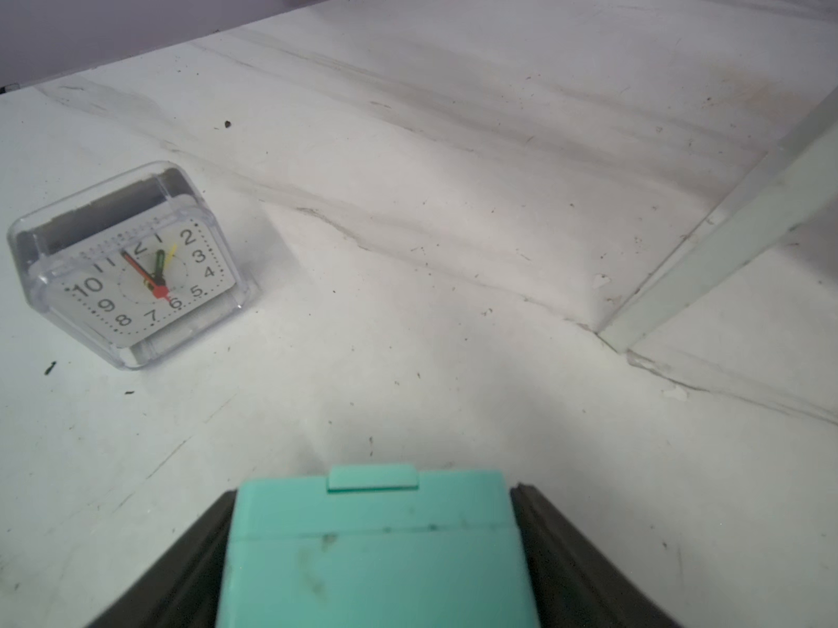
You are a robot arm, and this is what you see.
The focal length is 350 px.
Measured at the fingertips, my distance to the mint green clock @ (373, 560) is 2.9 centimetres.
